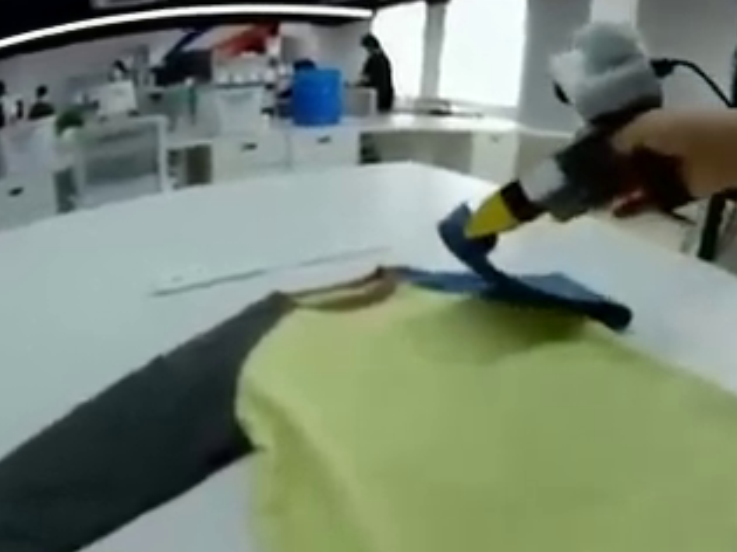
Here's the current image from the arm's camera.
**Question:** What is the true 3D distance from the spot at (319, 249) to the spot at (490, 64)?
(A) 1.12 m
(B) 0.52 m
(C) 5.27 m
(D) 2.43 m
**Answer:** C

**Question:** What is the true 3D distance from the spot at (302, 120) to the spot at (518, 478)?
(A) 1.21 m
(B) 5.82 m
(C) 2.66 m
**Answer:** C

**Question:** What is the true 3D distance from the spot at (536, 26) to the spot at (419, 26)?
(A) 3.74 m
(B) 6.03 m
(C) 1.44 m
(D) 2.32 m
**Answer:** D

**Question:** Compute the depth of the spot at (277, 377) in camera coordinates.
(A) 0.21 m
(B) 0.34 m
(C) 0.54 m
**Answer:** B

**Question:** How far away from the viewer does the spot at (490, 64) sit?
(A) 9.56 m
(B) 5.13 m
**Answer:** B

